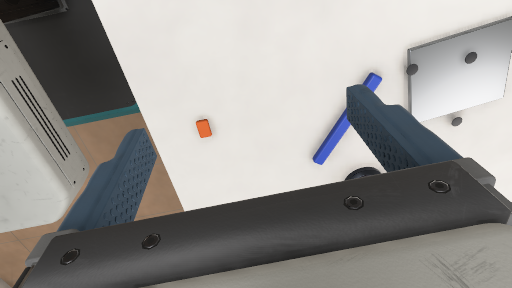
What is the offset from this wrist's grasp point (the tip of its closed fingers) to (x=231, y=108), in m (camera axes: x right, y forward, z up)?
(-0.031, 0.256, 0.039)

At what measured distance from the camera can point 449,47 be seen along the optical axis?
389 mm

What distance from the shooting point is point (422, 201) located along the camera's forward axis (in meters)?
0.067

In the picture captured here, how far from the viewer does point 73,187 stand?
437mm

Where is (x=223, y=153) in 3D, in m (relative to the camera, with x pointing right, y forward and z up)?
(-0.051, 0.459, -0.015)

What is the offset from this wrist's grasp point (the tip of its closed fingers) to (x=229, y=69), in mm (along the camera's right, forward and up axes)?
(-31, 225, 87)

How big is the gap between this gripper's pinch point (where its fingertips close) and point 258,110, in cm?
26.3

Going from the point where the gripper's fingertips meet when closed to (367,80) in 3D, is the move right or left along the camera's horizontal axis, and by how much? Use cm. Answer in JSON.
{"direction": "right", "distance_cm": 15.9}

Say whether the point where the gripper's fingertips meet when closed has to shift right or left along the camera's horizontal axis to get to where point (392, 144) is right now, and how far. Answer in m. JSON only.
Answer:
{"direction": "right", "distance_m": 0.058}

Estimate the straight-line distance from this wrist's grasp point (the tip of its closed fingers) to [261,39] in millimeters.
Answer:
241

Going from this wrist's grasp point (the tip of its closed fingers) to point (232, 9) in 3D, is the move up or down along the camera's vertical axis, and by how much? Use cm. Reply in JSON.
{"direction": "up", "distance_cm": 15.0}

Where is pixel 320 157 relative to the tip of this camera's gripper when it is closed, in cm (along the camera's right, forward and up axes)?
(10.7, 29.7, -3.3)

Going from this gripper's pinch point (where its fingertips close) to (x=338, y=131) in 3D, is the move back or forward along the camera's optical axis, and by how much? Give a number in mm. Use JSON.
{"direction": "forward", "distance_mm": 274}

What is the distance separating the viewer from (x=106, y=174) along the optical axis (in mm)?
124

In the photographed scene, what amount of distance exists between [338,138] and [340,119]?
3.0cm

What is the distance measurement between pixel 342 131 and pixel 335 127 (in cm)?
1.2

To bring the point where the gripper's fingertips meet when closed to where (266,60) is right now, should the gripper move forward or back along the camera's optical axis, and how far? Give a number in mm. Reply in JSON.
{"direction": "forward", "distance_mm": 223}

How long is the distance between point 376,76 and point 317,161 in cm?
15.3

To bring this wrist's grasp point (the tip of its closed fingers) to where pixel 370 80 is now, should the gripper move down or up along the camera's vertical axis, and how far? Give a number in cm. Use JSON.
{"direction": "up", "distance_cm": 7.5}

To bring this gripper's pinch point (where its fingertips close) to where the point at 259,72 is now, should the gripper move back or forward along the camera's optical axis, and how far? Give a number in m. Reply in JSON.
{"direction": "forward", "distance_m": 0.231}
